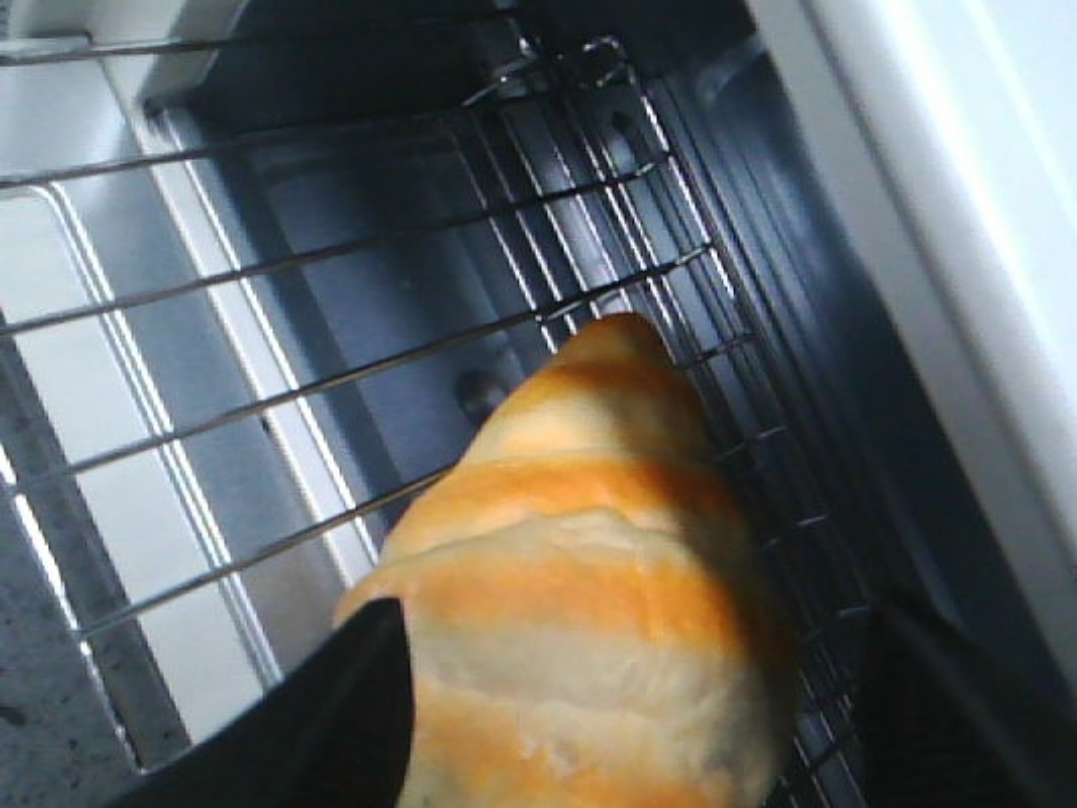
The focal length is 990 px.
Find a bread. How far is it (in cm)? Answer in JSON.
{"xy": [599, 641], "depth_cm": 13.8}
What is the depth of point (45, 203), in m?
0.19
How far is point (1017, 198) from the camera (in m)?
0.10
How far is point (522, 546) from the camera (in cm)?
14.8
